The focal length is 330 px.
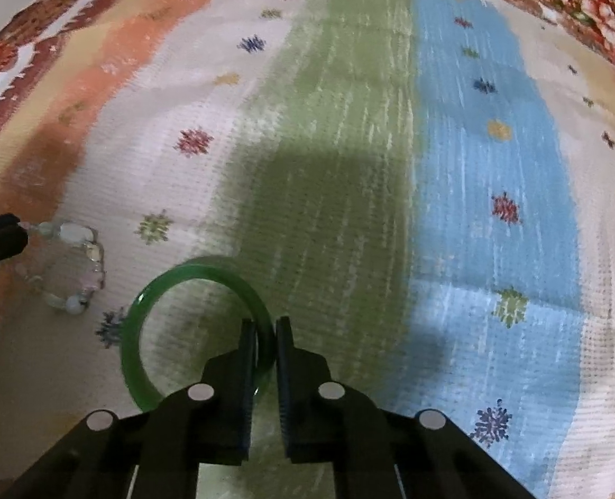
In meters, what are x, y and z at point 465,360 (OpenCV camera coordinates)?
(0.074, 0.051, 0.132)

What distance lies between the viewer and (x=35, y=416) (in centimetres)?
11.1

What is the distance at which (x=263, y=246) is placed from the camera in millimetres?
157

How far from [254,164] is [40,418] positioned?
0.189 metres

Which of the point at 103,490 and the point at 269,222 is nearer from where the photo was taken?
the point at 103,490

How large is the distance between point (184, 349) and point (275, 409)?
49 mm

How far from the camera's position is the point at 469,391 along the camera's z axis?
126 millimetres

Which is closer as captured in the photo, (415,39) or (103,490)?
(103,490)

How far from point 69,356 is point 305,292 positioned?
128 millimetres

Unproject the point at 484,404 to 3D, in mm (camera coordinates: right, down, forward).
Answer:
(85, 71, 123)

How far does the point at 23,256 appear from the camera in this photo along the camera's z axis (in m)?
0.151

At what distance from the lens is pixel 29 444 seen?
103mm

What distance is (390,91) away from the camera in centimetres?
20.0

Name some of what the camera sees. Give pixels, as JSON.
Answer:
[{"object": "green bangle", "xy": [181, 275]}, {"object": "bracelet", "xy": [77, 264]}]

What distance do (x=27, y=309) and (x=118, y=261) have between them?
0.241 ft

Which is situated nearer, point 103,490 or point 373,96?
point 103,490

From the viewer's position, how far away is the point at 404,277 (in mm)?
149

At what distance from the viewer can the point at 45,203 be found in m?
0.167
